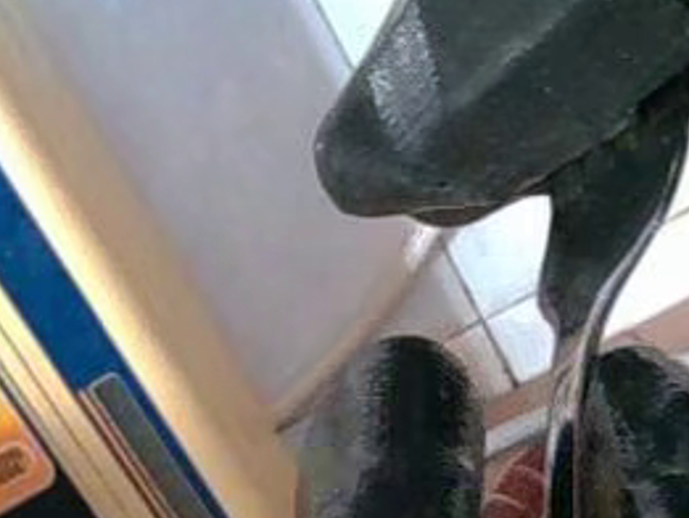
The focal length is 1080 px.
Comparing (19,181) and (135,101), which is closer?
(19,181)

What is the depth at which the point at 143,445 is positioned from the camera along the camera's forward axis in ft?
1.069

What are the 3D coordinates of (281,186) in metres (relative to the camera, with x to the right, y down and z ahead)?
(-0.027, -0.032, 0.485)

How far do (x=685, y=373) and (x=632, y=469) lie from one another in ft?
0.060

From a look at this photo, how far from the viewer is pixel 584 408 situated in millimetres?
90

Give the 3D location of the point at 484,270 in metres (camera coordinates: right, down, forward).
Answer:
(0.065, 0.006, 0.493)

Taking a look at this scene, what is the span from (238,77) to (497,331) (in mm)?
163

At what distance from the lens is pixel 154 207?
1.593 feet

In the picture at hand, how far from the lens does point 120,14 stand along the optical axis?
1.568 feet

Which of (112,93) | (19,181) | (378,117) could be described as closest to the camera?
(378,117)

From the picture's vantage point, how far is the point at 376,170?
0.152 metres

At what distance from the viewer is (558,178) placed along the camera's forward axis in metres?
0.141

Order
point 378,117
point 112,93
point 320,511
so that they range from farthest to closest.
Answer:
point 112,93 > point 378,117 > point 320,511

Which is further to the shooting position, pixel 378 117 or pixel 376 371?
pixel 378 117

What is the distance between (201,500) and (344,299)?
0.176 metres

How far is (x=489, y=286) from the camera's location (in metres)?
0.494

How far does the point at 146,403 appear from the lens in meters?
0.325

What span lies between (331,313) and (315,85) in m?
0.101

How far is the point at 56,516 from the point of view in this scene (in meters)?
0.325

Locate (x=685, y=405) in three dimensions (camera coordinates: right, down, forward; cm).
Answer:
(2.7, 1.2, 8.2)

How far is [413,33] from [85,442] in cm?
22.2

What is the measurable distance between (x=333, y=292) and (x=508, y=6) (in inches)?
14.69
